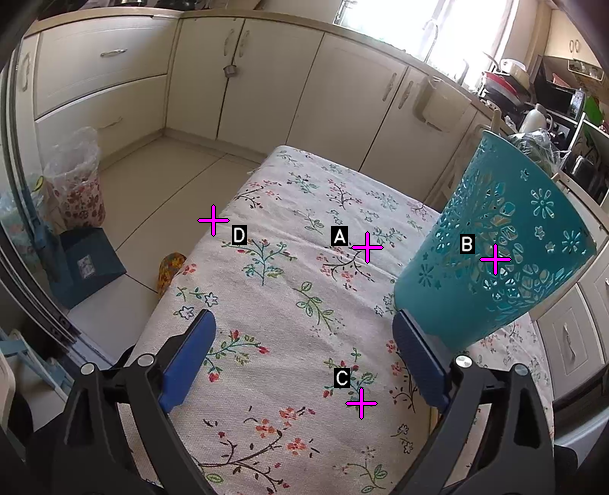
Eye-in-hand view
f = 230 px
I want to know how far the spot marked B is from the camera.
10.4 cm
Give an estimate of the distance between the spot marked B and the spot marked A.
13.7 cm
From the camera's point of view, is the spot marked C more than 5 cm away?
yes
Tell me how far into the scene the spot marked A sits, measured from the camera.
23.2 cm
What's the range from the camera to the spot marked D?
79.9 cm
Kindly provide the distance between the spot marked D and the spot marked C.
79.2 cm
